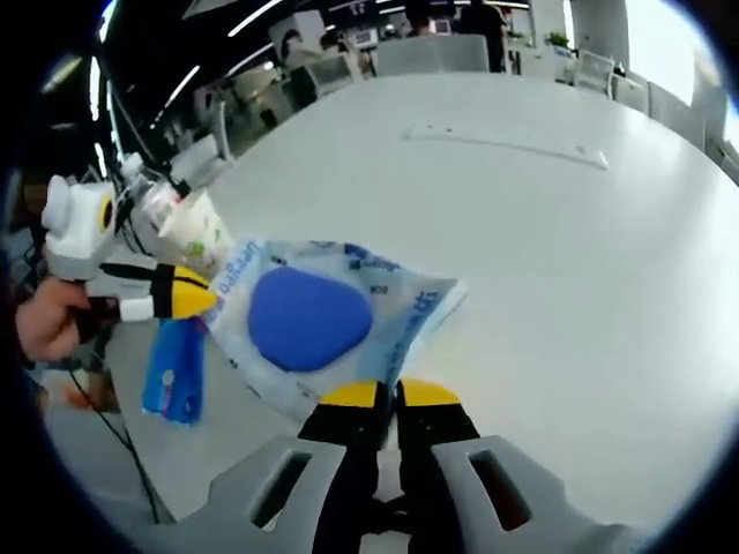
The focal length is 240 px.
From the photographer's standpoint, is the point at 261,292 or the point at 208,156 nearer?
the point at 261,292

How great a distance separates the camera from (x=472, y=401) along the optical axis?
0.116 metres

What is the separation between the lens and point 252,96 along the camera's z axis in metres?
3.090

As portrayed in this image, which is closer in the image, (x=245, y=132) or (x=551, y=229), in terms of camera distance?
(x=551, y=229)

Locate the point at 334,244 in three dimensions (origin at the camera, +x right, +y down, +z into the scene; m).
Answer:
(-0.040, -0.022, 0.202)

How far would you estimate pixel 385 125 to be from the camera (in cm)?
36.2

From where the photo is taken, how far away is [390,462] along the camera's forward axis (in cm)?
10.5

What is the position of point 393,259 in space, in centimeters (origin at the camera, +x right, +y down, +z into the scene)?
(0.9, -0.9, 18.9)

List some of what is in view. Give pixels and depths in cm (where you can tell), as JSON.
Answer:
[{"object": "small blue sachet", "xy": [172, 375]}, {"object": "packet", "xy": [256, 367], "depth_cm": 15.5}]

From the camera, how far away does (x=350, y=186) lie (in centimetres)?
26.5

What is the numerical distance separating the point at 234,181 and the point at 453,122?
0.413 m

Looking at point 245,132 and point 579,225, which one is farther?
point 245,132

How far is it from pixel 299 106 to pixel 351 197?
11.442 feet

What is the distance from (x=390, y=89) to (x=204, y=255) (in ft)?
2.026

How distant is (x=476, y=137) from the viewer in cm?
27.6

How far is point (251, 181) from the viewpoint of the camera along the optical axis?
0.366m

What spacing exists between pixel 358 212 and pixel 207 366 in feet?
0.685

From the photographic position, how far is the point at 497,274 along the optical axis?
15.9 cm
